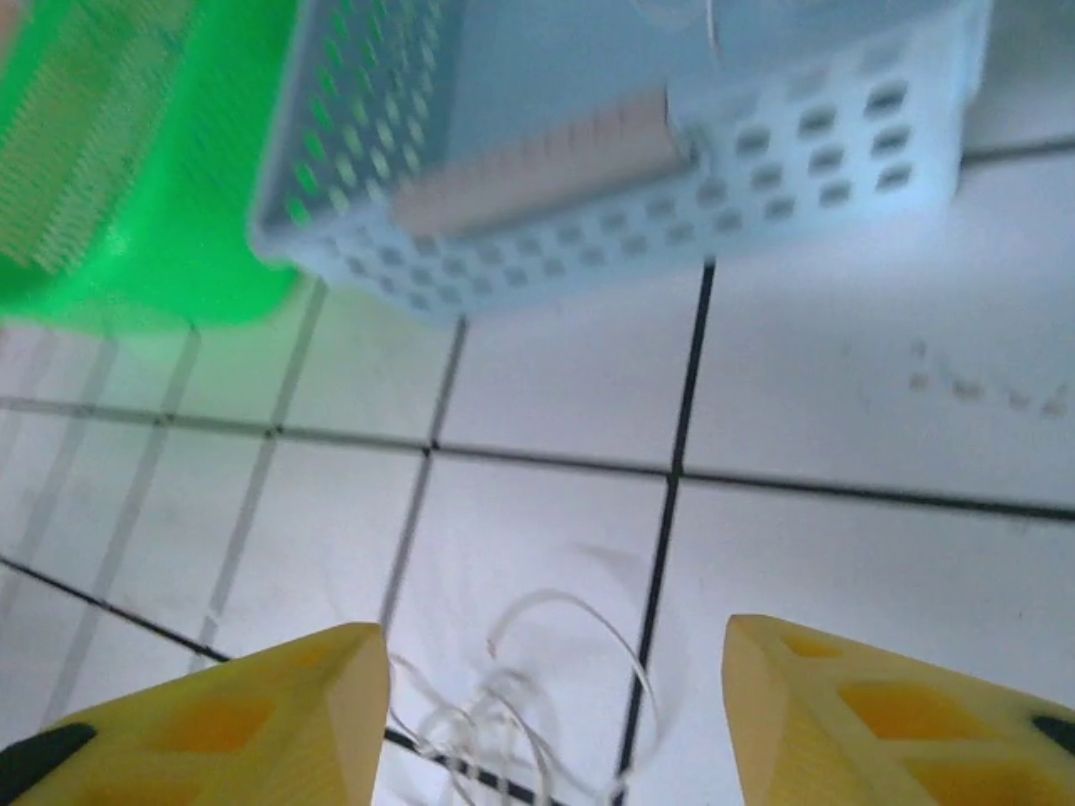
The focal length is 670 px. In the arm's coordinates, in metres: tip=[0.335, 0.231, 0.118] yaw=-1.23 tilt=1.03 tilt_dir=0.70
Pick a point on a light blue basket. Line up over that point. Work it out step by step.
Light blue basket: at (818, 125)
Going straight down, the gripper lands at: (752, 692)
Error right in the picture ≈ 0.051 m
Error up in the picture ≈ 0.117 m
Picture right, in the arm's axes = (cos(yaw), sin(yaw)) = (cos(-1.23), sin(-1.23)) = (0.334, -0.942)
Picture up, in the arm's axes = (-sin(yaw), cos(yaw)) = (0.942, 0.334)
Move = error right · picture right + error up · picture up = 0.051 · (0.334, -0.942) + 0.117 · (0.942, 0.334) = (0.127, -0.009) m
New position = tip + move = (0.335, 0.231) + (0.127, -0.009) = (0.462, 0.222) m
Length of the move = √(0.127² + (-0.009)²) = 0.127 m
Lined up to begin with (within 0.02 m)? 0.127 ≥ 0.02, so no
